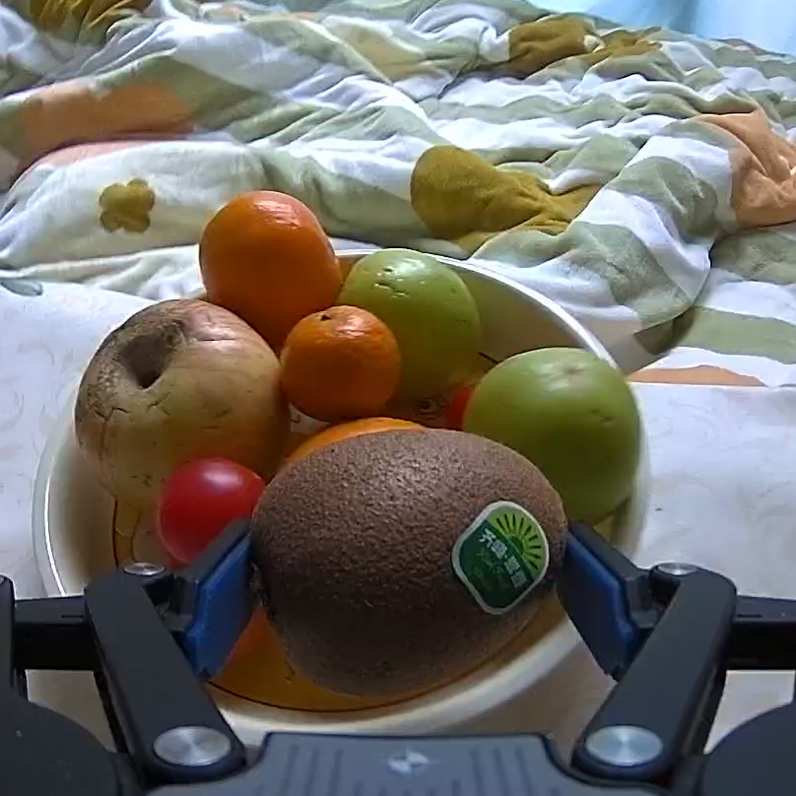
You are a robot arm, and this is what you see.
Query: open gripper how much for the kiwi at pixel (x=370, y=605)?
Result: 53 mm.
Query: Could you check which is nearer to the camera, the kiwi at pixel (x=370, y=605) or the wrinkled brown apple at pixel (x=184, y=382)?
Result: The kiwi.
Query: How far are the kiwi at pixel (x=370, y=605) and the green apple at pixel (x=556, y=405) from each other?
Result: 94 mm.
